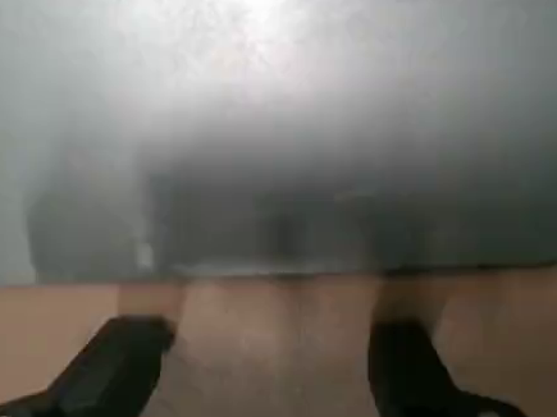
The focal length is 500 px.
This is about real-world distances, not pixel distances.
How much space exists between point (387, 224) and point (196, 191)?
0.06m

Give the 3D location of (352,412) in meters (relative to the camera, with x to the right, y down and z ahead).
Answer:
(0.024, 0.065, 0.162)

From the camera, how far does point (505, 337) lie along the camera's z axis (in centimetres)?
15.1

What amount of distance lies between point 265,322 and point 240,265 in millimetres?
21

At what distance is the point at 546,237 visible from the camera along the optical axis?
0.460ft

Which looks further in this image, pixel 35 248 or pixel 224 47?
pixel 35 248

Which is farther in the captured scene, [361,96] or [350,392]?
[350,392]

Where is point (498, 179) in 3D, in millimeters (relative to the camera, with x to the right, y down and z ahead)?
(62, -8, 137)

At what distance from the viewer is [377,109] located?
5.33 inches

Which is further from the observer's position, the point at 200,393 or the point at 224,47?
the point at 200,393

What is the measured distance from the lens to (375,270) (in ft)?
0.49

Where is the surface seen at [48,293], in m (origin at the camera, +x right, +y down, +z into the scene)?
(-0.073, 0.027, 0.161)

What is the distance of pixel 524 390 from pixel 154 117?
0.461ft

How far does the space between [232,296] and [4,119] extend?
0.09 metres

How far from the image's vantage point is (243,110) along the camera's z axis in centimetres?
13.9

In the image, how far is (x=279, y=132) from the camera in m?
0.14

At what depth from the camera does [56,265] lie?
15.8 cm

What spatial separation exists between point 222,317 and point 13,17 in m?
0.11

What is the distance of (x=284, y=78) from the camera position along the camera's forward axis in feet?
0.45

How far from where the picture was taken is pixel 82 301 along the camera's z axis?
0.527ft

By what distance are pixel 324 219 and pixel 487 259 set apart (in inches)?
1.92
